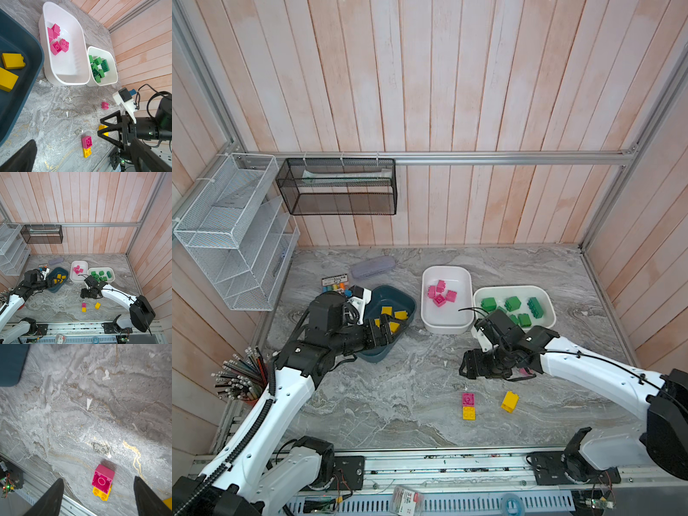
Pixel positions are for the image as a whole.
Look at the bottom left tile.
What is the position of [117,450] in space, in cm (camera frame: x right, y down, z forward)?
(5.4, 3.3, 15.7)

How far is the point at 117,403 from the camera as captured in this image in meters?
0.14

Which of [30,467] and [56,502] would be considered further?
[30,467]

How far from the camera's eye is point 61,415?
0.663 ft

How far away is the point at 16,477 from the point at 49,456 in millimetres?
188

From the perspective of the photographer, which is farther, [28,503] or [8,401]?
[28,503]

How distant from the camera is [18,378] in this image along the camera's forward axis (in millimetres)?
233

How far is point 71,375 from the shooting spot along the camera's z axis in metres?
0.17

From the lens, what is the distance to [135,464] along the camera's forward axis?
0.15 meters

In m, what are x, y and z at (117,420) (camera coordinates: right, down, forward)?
(0.050, -0.015, 0.146)

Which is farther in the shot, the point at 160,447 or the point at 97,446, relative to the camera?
the point at 97,446

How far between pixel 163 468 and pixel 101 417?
0.386 ft

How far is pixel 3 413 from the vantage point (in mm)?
315

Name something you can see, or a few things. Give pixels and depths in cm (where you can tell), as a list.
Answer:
- pink brick (103, 478): 15.8 cm
- yellow brick (102, 493)

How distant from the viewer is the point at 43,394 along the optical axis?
0.703 feet

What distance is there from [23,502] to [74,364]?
0.47 metres

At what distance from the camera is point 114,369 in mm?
133

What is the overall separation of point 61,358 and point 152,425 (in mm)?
182
